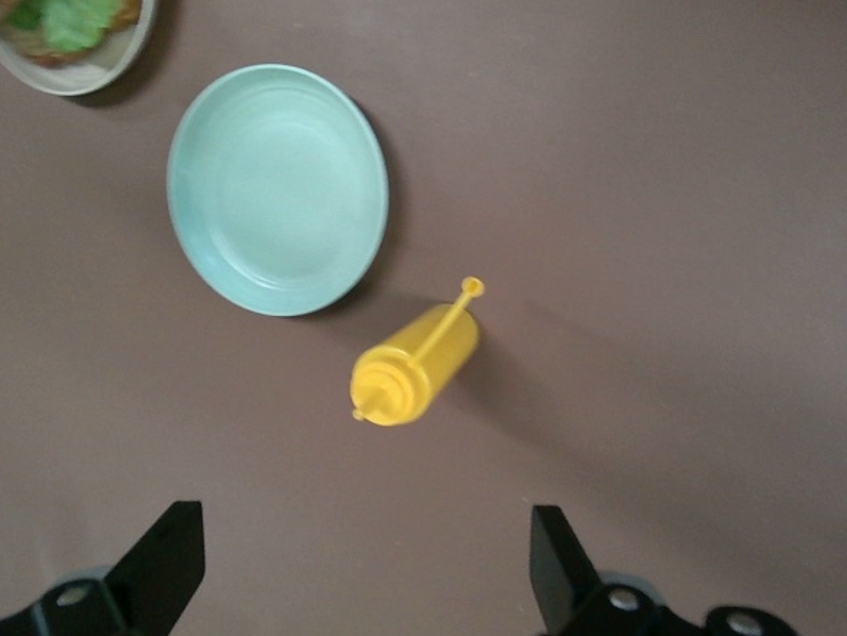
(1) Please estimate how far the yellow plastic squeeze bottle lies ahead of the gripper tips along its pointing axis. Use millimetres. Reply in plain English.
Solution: Looking down the gripper's axis, the fingertips are behind the yellow plastic squeeze bottle by 155 millimeters.
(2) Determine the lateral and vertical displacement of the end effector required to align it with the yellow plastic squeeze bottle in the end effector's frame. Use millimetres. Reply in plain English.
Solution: To center the yellow plastic squeeze bottle on the tool axis, the gripper moves 7 millimeters to the right and 6 millimeters up.
